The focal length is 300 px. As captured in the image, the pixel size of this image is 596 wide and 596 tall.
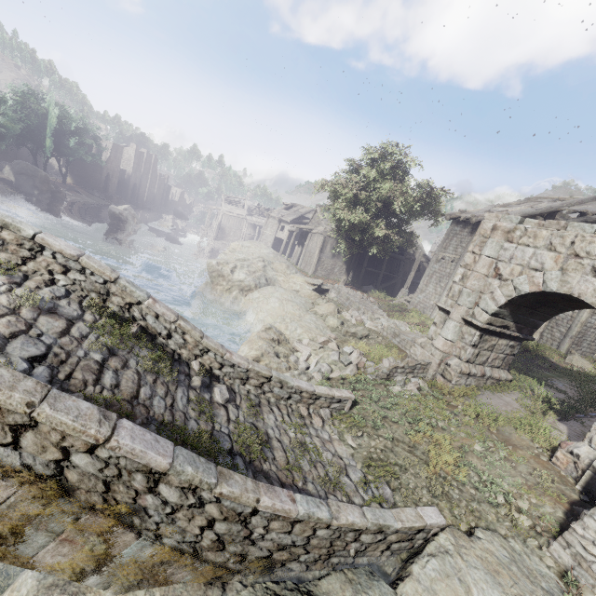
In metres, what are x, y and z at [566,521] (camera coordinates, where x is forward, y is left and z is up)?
(6.21, -5.60, -4.65)

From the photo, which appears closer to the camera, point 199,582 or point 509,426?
point 199,582

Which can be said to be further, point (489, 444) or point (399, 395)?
point (399, 395)

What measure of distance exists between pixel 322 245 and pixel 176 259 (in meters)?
16.7

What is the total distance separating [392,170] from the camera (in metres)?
24.4

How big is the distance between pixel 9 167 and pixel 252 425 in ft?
155

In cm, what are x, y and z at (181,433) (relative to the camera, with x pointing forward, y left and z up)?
(481, 189, -219)

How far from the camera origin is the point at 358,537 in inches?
200

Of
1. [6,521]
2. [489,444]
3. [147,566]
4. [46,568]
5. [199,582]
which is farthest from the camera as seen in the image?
[489,444]

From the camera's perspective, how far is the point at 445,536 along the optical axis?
5.48 meters

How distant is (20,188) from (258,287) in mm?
34847

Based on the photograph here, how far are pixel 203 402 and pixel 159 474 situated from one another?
2669 millimetres

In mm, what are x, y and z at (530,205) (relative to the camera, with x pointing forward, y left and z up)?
(19609, -15289, 6097)

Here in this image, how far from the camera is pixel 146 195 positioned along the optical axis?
254ft

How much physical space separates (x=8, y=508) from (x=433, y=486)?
287 inches

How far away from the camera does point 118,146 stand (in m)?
59.9

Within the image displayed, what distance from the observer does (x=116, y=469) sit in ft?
10.7

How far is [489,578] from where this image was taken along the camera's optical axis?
4.96 m

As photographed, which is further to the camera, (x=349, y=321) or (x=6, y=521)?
(x=349, y=321)

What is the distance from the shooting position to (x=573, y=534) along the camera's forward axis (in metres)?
5.60

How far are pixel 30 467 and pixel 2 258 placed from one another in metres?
4.30

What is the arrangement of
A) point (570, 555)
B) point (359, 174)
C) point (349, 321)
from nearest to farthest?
point (570, 555) → point (349, 321) → point (359, 174)

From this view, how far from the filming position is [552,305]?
10.0 m
